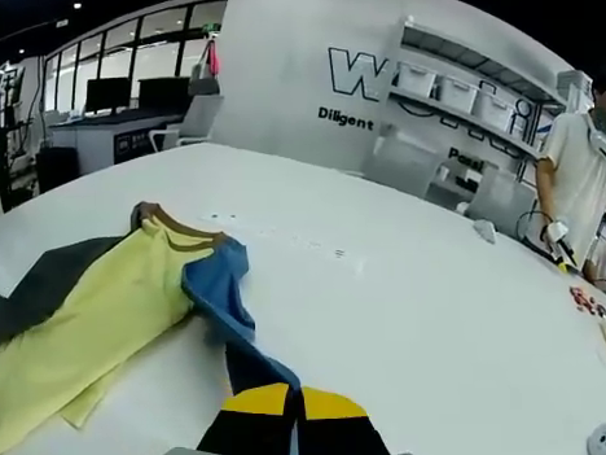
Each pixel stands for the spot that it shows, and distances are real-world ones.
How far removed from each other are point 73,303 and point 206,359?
173mm

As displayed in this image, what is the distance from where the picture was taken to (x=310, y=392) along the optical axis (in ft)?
0.291

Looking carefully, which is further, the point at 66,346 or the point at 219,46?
the point at 219,46

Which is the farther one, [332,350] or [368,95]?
[368,95]

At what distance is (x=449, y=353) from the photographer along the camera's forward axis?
277 millimetres

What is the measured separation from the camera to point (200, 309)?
0.267 m

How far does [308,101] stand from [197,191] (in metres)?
2.191

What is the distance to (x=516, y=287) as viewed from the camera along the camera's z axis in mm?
485

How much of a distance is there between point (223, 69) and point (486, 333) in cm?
287.7

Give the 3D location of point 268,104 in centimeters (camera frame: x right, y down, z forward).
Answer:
(-31.9, -121.8, 248.5)

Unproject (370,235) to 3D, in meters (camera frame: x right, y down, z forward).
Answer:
(0.136, 0.014, 0.535)

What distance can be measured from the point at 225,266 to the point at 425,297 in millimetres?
290

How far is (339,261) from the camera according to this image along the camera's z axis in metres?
0.420

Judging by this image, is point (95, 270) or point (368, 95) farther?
point (368, 95)

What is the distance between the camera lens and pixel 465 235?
0.700 metres

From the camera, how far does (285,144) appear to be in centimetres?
262.3

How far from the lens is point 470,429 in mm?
179
